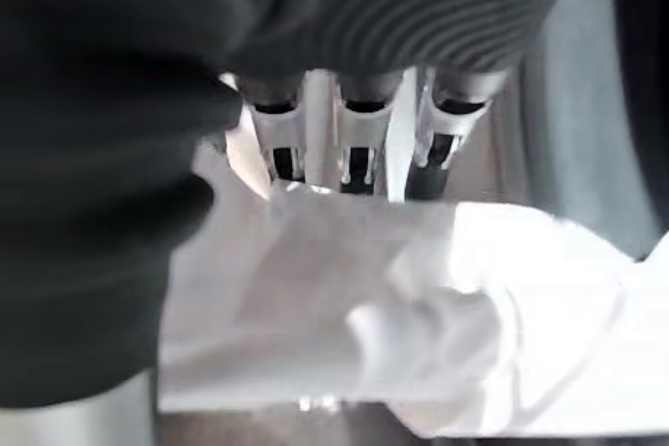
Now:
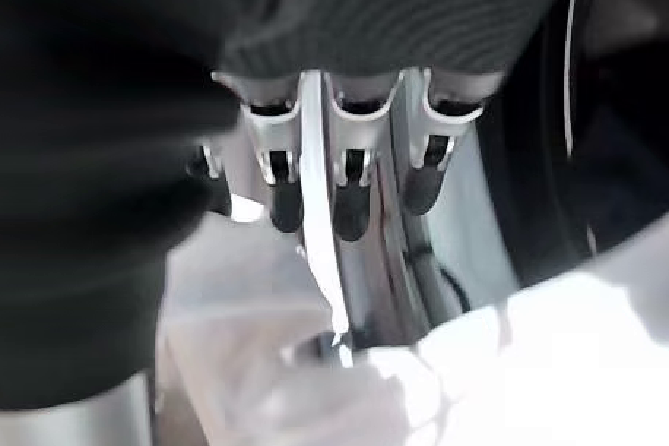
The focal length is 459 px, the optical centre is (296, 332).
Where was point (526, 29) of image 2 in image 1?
on the gripper
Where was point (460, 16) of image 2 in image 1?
on the gripper
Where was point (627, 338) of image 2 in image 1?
out of view
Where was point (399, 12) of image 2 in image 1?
on the gripper
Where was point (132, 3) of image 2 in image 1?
on the gripper
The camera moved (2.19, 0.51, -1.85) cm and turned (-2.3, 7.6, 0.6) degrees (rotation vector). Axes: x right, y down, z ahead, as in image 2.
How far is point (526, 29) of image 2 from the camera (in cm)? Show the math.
Same point in image 1: it moves with the camera, so can't triangulate
Depth by eye ≈ 6.7 cm
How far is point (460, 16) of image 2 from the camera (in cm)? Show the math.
Same point in image 1: it moves with the camera, so can't triangulate
Depth by eye ≈ 6.1 cm
